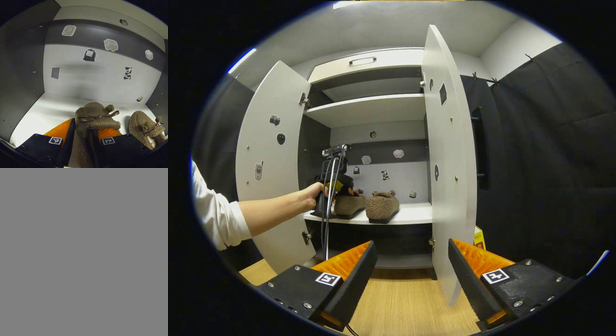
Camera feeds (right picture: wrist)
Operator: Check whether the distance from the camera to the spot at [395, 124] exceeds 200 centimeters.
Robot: no
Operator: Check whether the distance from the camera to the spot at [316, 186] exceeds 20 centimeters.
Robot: yes
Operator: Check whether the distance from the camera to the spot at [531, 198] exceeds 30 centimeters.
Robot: yes
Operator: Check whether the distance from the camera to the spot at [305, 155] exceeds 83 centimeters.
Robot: no
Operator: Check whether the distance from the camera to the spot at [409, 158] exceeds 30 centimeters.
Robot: yes
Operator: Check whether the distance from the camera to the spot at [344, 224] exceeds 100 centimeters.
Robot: no
